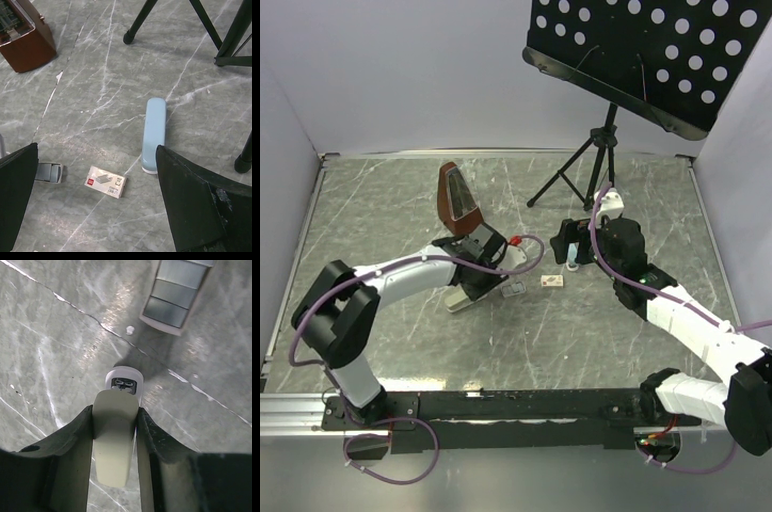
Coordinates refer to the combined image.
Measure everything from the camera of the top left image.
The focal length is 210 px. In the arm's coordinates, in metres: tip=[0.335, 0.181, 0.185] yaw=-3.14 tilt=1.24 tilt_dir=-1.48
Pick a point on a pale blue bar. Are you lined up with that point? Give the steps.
Pale blue bar: pixel (154, 134)
Going straight down, the gripper lands at: (129, 176)
Error right in the picture ≈ 0.041 m
Error up in the picture ≈ 0.050 m
Picture right, in the arm's axes = (cos(yaw), sin(yaw)) = (cos(-3.14), sin(-3.14)) = (-1.000, -0.002)
Picture up, in the arm's axes = (-sin(yaw), cos(yaw)) = (0.002, -1.000)
Move = error right × picture right + error up × picture up = 0.041 × (-1.000, -0.002) + 0.050 × (0.002, -1.000) = (-0.041, -0.050) m
Target = tip + move = (0.335, 0.181) + (-0.041, -0.050) = (0.294, 0.131) m
Length of the move = √((-0.041)² + (-0.050)²) = 0.065 m
Lined up (within 0.02 m)? 0.065 ≥ 0.02, so no
